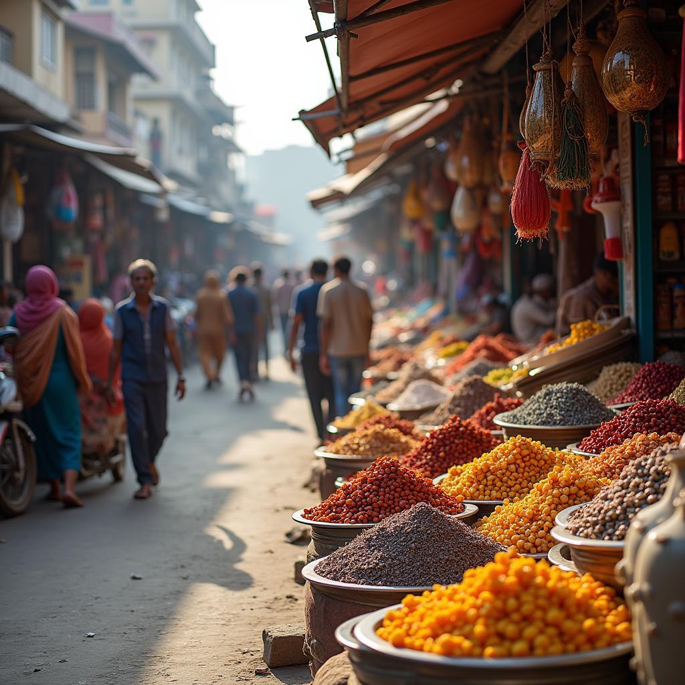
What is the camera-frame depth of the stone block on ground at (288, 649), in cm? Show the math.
Edge pixels: (262, 657), (308, 657)
Actual size parallel to the image plane ~ 19.3 cm
Size in pixels = 308 - 262 = 46 px
Focal length ~ 970 px
Distance from the camera = focal length * actual size / size in pixels = 970 * 19.3 / 46 = 407.0 cm
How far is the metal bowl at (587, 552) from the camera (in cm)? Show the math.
Edge pixels: (551, 535), (622, 553)
Actual size parallel to the image plane ~ 20.8 cm
Size in pixels = sqrt((622 - 551)**2 + (553 - 535)**2) = 73 px
Distance from the camera = focal length * actual size / size in pixels = 970 * 20.8 / 73 = 276.4 cm
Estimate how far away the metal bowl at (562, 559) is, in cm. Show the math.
Edge pixels: (557, 543), (568, 571)
Actual size parallel to the image plane ~ 9.9 cm
Size in pixels = sqrt((568 - 557)**2 + (571 - 543)**2) = 30 px
Distance from the camera = focal length * actual size / size in pixels = 970 * 9.9 / 30 = 320.1 cm
